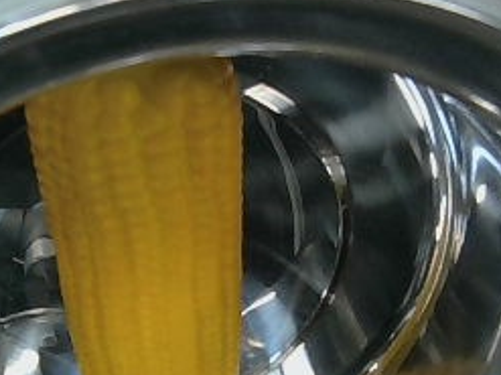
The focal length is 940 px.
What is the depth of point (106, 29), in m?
0.150
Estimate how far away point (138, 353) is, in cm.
24.6
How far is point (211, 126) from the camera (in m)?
0.212
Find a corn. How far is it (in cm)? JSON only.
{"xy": [136, 144], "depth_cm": 20.7}
